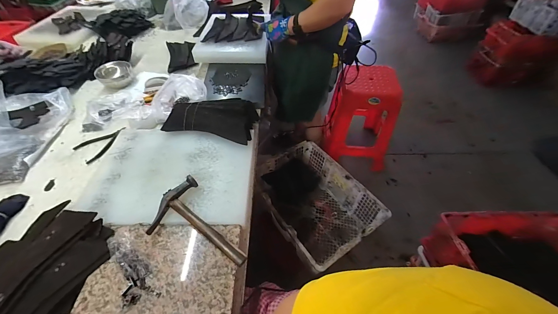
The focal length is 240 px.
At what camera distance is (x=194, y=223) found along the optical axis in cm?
52.2

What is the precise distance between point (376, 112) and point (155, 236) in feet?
4.807

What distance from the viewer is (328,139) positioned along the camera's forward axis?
149.2cm

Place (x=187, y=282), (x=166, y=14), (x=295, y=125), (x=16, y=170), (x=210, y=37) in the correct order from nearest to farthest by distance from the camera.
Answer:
(x=187, y=282)
(x=16, y=170)
(x=210, y=37)
(x=166, y=14)
(x=295, y=125)

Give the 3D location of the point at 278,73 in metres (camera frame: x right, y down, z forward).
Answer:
(-0.001, -0.346, 0.989)

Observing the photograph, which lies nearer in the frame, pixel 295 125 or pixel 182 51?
pixel 182 51

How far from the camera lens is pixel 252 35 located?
3.282 feet

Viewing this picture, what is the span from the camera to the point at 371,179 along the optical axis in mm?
1543

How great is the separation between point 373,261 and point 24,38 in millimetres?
1985

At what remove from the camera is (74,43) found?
113.1cm

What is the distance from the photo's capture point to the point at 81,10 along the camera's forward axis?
4.161 ft

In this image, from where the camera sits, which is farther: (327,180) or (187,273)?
(327,180)

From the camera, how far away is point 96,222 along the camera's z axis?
52.4 centimetres

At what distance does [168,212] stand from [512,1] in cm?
288.8

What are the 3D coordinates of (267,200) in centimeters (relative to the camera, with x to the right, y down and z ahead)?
(-4.4, 16.2, 89.4)

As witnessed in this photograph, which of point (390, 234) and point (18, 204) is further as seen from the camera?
point (390, 234)

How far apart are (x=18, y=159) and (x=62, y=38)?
2.530 feet

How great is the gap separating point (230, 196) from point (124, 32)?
1.080 metres

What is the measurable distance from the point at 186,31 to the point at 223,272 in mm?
1164

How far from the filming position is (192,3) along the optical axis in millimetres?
1196

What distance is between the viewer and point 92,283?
467 mm

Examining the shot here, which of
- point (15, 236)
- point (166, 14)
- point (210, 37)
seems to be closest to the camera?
point (15, 236)

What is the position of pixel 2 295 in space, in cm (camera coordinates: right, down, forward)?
(-49.2, 24.5, 42.5)
